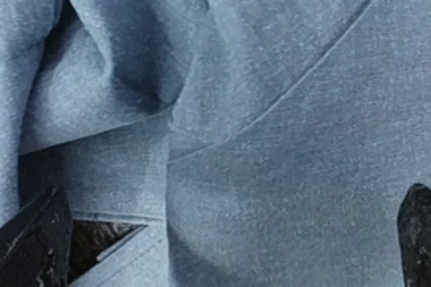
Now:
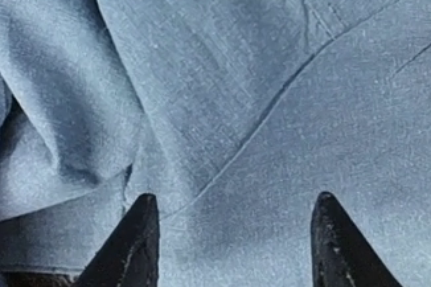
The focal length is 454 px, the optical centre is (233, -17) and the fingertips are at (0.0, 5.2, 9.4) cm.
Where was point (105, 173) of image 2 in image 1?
[165, 96]
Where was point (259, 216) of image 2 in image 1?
[342, 145]
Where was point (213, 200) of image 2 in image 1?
[286, 117]
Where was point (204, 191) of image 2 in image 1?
[276, 105]
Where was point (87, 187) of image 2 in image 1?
[144, 111]
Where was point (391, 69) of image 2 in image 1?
out of view
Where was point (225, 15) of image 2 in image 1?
out of view
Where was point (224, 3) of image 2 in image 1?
out of view
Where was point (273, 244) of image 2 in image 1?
[356, 184]
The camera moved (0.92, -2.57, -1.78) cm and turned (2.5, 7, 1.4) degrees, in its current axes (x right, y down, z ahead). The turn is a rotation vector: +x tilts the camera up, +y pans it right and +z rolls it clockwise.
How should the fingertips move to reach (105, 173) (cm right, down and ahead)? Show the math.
Same point in image 1: (165, 96)
Lens distortion: too large to triangulate
Depth ≈ 14.2 cm
Right of the camera ≈ -4.4 cm
Down from the camera ≈ 6.5 cm
From the fingertips = (right, down, depth) - fingertips = (-4.4, 6.5, 14.2) - (0.0, 5.2, 9.4) = (-4.4, 1.3, 4.8) cm
Between the fingers? no
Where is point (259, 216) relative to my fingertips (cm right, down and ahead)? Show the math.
Same point in image 1: (342, 145)
Lens distortion: too large to triangulate
Depth ≈ 13.8 cm
Right of the camera ≈ 0.9 cm
Down from the camera ≈ 7.8 cm
From the fingertips = (right, down, depth) - fingertips = (0.9, 7.8, 13.8) - (0.0, 5.2, 9.4) = (0.9, 2.6, 4.4) cm
Between the fingers? no
